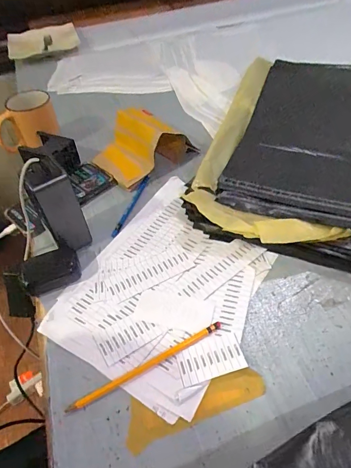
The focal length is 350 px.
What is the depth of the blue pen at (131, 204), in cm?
56.0
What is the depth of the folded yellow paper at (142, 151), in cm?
61.5
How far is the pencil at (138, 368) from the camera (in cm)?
38.4
